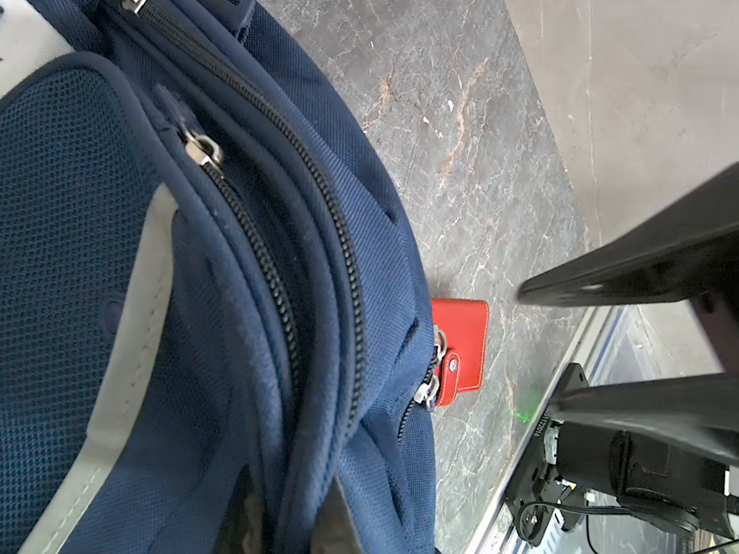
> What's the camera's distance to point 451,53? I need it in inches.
The z-distance from the camera to point 451,53 is 17.7 inches.
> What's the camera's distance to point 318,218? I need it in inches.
The z-distance from the camera to point 318,218 is 3.5 inches.
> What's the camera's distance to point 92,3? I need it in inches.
The z-distance from the camera to point 92,3 is 4.4 inches.
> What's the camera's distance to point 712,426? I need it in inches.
The z-distance from the camera to point 712,426 is 6.0 inches.
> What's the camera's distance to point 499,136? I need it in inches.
The z-distance from the camera to point 499,136 is 19.9 inches.
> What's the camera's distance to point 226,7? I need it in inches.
The z-distance from the camera to point 226,7 is 4.8 inches.
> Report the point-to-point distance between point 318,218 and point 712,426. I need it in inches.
From point 318,218 to point 712,426 it is 5.5 inches.
